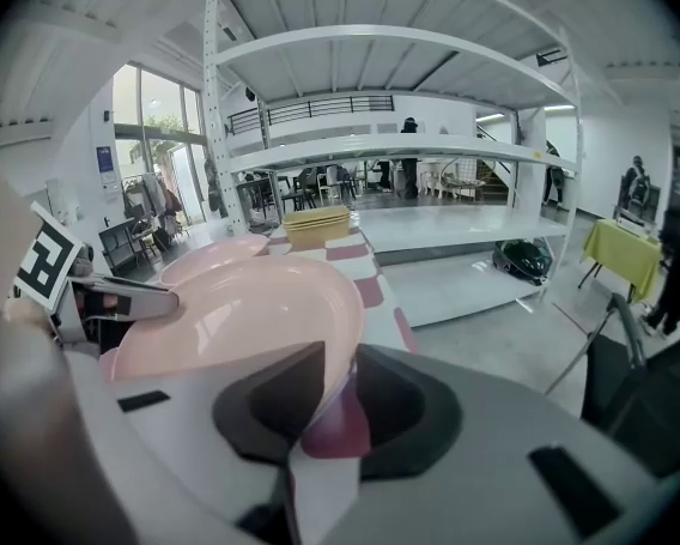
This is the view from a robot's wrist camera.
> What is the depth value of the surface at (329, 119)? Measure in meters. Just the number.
4.455
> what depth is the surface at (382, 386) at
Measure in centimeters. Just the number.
7.8
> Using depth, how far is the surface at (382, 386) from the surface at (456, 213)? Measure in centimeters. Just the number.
123.3
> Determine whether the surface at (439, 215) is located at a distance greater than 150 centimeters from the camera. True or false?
False
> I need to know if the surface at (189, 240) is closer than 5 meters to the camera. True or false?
True
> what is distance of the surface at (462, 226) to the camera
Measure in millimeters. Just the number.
778
